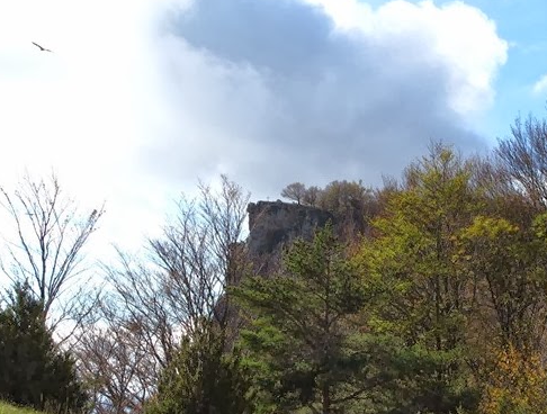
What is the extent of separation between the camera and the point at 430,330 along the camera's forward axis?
23511mm

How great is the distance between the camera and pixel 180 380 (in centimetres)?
1516

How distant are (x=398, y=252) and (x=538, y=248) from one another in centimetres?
581

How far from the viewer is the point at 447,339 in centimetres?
2351

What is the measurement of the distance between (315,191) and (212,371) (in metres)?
37.4

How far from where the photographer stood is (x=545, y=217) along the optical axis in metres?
25.5

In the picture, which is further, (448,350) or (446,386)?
(448,350)

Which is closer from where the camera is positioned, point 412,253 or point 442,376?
point 442,376

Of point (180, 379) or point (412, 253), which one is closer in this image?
point (180, 379)

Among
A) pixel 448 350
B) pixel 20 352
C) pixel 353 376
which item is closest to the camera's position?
pixel 20 352

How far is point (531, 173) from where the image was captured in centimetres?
2926

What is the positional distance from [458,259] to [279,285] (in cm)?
956

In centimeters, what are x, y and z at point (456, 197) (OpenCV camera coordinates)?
(741, -39, 2564)

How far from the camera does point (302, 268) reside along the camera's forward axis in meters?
19.6

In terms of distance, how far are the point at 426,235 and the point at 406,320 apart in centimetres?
346

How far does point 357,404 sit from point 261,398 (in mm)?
2922

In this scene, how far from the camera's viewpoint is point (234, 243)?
3159 centimetres

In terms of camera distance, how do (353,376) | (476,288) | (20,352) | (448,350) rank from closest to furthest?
(20,352) < (353,376) < (448,350) < (476,288)

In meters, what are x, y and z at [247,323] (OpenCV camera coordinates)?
(-1.27, 5.61, 30.67)

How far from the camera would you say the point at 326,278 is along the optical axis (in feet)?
63.8

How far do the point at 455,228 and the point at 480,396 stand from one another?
27.7 feet

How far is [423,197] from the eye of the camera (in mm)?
25931

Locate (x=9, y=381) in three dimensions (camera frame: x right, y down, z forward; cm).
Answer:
(-582, 386, 1419)
